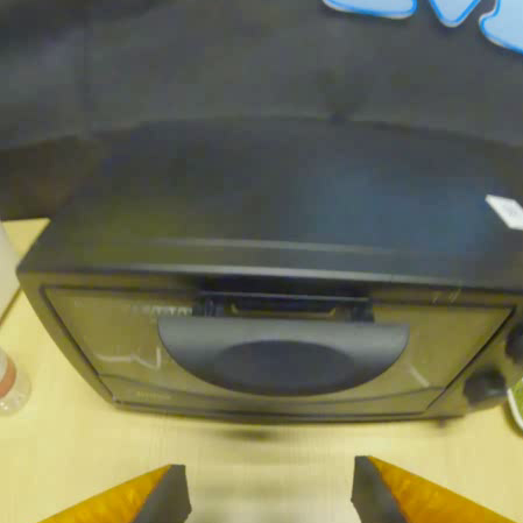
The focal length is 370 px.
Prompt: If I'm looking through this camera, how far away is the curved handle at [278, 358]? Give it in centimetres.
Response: 15.4 centimetres.

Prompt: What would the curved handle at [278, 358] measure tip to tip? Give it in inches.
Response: 3.9 inches.

